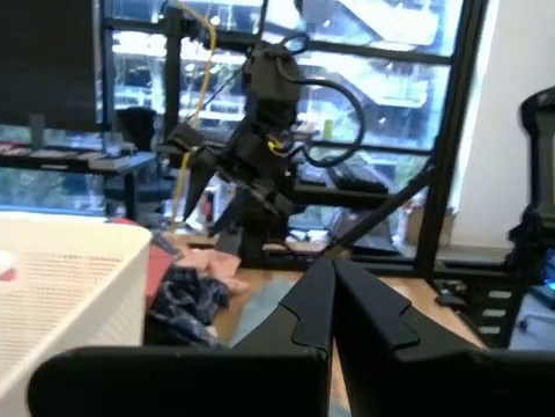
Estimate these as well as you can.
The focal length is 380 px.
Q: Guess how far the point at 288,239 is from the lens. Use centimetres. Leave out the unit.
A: 93.8
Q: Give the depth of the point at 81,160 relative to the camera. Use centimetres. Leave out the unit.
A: 188.7
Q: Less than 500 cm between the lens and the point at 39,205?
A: Yes.
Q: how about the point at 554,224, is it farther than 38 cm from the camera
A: Yes.
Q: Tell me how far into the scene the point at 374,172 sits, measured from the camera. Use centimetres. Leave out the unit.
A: 133.9
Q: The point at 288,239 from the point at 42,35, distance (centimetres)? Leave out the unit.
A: 263.5
